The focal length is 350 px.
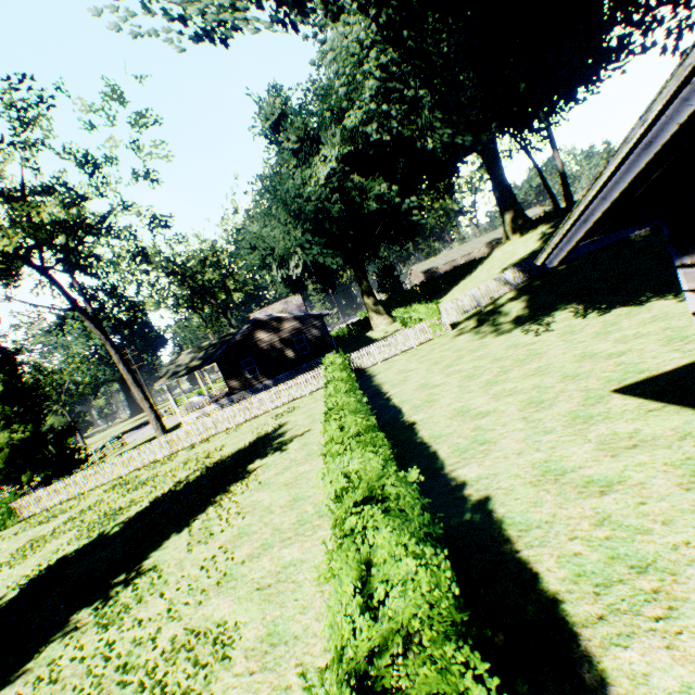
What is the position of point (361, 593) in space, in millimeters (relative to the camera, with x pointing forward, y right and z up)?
(3043, 119, -2154)

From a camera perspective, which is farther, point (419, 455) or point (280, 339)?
point (280, 339)

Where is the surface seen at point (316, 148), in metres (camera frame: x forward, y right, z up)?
(29.42, -2.62, 16.87)

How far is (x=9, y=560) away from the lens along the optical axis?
14625mm

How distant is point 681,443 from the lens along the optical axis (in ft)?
17.9

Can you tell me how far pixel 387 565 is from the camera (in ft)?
10.6

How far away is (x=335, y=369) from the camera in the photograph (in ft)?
50.4

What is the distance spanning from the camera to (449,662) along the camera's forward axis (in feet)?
7.57

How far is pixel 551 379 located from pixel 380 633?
897 centimetres

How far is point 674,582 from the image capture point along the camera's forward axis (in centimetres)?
367

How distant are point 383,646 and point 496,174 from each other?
40939mm

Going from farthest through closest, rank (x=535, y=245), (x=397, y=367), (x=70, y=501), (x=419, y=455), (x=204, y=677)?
1. (x=535, y=245)
2. (x=70, y=501)
3. (x=397, y=367)
4. (x=419, y=455)
5. (x=204, y=677)

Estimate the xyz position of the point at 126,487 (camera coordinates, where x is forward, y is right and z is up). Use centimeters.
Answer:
(1859, -1182, -747)

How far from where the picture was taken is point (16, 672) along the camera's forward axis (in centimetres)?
698

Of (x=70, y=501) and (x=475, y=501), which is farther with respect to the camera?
(x=70, y=501)

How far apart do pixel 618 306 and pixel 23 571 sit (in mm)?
24218

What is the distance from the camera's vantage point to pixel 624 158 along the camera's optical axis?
2586 mm

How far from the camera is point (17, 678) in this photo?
680 cm

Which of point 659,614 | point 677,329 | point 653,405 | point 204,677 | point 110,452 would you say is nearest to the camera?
point 659,614

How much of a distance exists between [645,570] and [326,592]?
4.30 m

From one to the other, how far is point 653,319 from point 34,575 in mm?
21547

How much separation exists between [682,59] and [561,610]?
16.2 ft

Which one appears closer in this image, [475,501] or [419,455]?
[475,501]
